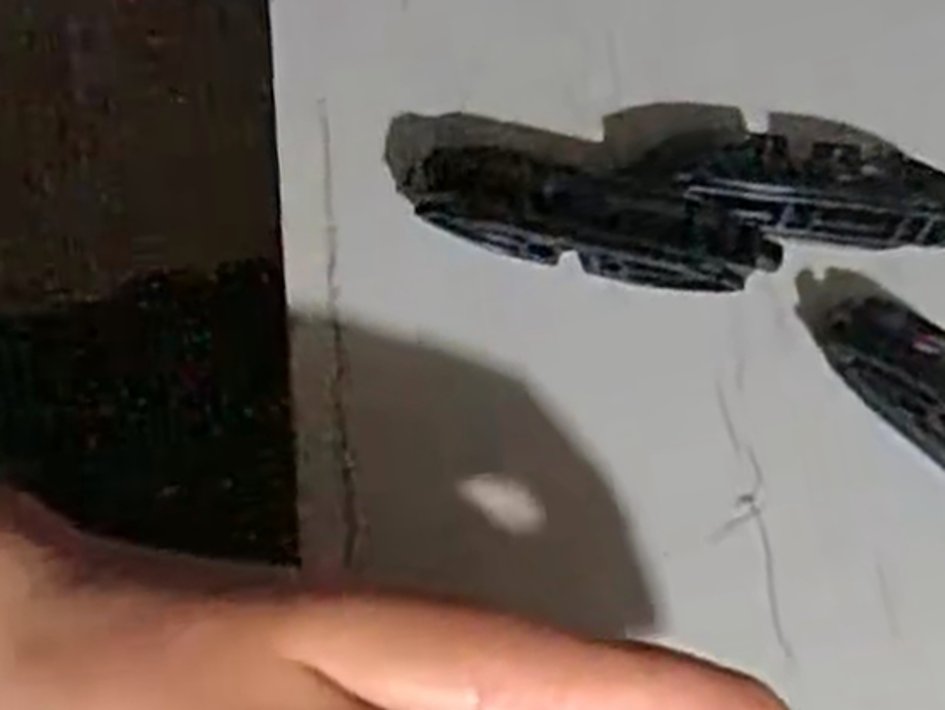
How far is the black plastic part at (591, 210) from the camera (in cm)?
30.0
